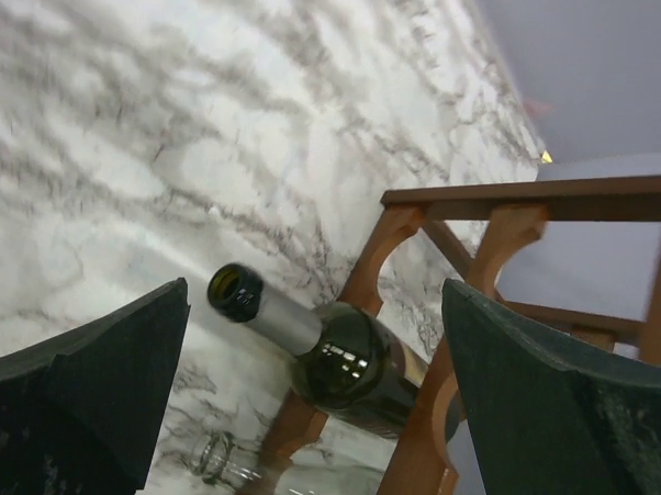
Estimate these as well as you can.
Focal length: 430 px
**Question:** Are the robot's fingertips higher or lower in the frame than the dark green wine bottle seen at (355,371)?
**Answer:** Higher.

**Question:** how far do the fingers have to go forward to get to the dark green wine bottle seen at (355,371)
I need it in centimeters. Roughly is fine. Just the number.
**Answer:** 3

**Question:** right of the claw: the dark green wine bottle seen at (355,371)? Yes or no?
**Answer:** Yes.

